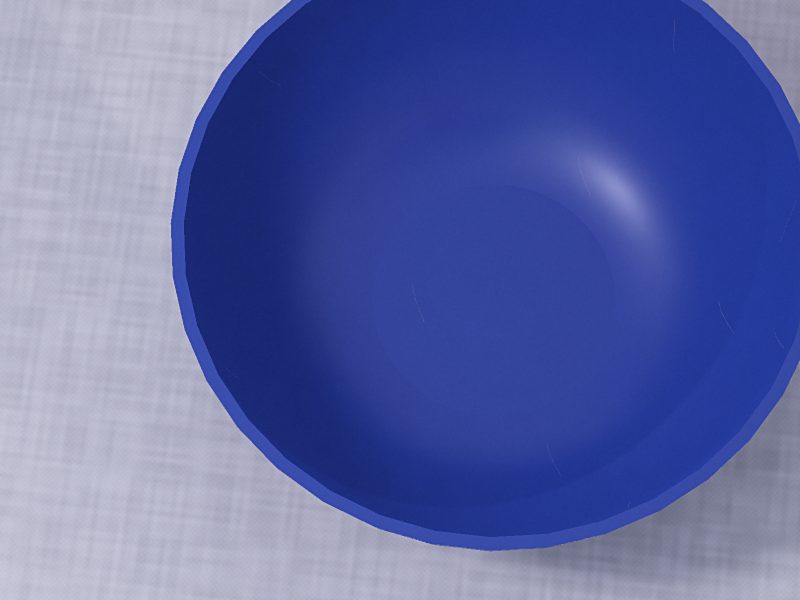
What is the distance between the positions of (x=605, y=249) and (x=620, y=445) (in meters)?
0.053

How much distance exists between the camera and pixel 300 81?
0.724m

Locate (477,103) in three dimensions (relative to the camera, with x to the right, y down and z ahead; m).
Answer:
(0.019, -0.048, 0.745)

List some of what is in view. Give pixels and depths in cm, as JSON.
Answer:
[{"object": "bowl", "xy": [493, 258], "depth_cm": 74.1}]

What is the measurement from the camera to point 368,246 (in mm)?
741

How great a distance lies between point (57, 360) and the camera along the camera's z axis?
73.8cm

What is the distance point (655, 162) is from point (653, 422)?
0.066 meters

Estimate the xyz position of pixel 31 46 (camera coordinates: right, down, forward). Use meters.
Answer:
(-0.093, -0.064, 0.764)

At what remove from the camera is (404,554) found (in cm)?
72.2

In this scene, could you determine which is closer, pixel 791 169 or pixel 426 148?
pixel 791 169

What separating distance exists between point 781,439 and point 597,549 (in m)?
0.052

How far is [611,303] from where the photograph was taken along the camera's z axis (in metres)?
0.737

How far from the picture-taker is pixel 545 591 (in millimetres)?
719

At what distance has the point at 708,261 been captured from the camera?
728 mm

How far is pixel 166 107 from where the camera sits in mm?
758

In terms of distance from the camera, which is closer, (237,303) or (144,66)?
(237,303)

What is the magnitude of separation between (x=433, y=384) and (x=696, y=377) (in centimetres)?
6.4
